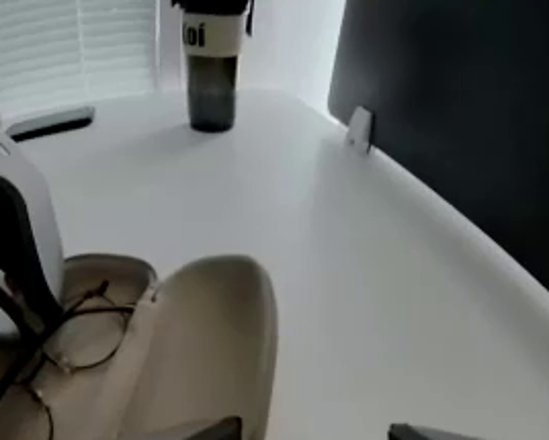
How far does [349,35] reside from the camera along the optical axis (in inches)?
16.94

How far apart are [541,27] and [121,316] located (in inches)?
15.32

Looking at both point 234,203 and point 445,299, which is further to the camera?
point 234,203

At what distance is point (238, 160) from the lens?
39.5 centimetres

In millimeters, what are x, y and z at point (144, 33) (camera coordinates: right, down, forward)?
(-272, -388, 595)

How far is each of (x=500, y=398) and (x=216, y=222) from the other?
279 mm

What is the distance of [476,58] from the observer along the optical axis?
252 millimetres

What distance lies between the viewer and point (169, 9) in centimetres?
56.9

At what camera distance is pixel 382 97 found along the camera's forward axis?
39.3 centimetres

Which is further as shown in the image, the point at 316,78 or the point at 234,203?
the point at 316,78

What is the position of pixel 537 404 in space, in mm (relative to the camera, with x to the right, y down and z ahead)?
(190, 129, 151)

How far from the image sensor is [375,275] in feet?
0.827

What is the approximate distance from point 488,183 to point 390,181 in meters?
0.137

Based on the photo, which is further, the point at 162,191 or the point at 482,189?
the point at 162,191

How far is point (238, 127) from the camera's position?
48.3 cm

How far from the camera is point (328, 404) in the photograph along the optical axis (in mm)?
159

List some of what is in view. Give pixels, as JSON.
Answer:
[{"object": "glasses", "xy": [60, 350]}]

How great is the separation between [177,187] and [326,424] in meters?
0.277
